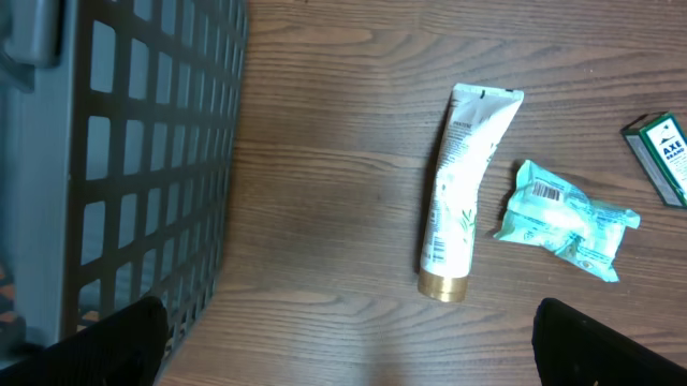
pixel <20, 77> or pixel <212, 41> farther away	pixel <212, 41>
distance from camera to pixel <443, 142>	33.1 centimeters
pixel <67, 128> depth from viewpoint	11.9 centimeters
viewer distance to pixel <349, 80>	35.7 centimeters
